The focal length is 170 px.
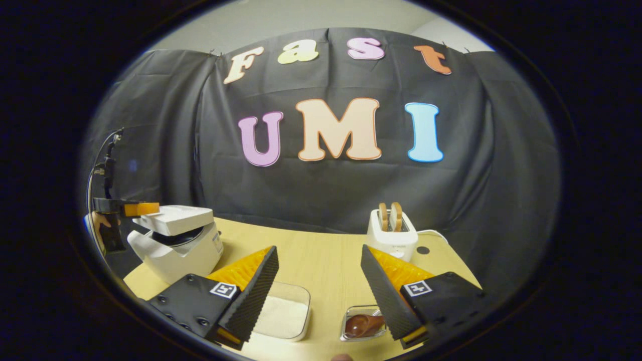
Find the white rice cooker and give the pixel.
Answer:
[175, 240]

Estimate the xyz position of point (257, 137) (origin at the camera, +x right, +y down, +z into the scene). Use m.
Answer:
(-0.325, -0.268, 0.752)

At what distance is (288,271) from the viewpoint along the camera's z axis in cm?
42.2

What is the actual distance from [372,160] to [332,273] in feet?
1.68

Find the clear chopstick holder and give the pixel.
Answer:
[351, 334]

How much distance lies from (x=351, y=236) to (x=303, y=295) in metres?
0.35

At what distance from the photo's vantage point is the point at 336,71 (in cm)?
58.5

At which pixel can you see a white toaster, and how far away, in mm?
(392, 233), 365 mm

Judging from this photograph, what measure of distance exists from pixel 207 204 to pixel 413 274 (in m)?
1.05

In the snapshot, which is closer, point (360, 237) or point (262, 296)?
point (262, 296)

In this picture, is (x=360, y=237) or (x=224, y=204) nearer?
(x=360, y=237)

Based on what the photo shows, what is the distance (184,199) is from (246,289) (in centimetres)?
97.6

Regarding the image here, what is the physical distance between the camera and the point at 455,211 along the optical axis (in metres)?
0.57

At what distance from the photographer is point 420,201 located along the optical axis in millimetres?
620

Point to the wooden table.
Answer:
(316, 260)

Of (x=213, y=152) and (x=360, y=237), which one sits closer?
(x=360, y=237)

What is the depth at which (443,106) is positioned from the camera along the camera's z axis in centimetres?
50.0

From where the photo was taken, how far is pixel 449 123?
0.51 m

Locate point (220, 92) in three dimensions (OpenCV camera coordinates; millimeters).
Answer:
(-642, -668, 723)

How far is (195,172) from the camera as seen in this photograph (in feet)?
2.52

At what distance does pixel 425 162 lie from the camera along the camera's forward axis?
0.59 meters
